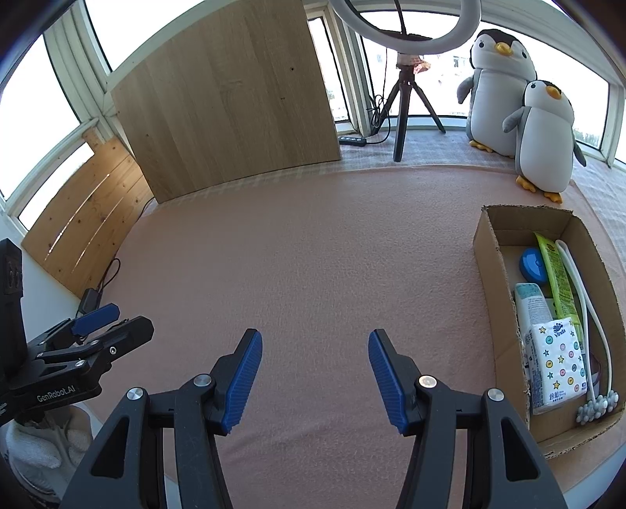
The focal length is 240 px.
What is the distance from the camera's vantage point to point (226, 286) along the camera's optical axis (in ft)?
1.07

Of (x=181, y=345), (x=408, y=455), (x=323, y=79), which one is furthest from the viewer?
(x=323, y=79)

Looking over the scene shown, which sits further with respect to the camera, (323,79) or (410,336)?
(323,79)

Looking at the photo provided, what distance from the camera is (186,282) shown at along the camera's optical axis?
0.36m

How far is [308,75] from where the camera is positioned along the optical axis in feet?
1.08

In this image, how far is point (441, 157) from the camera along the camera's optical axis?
382 mm

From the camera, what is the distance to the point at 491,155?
0.35m

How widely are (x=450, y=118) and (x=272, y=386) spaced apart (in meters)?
0.66

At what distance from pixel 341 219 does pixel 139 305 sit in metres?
0.39

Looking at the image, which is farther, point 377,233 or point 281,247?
point 281,247

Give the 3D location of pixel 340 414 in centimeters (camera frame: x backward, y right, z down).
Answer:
(-19.6, 2.5, 13.3)

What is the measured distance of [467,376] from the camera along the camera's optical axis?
0.592 feet

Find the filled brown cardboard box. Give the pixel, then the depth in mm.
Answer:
(493, 274), 190 mm

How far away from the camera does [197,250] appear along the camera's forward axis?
39.8cm

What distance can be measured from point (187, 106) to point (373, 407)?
0.62 meters

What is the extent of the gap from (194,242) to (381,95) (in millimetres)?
480

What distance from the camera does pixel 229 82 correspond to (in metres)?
0.35

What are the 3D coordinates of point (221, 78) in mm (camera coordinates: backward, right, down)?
(-340, -185, -386)
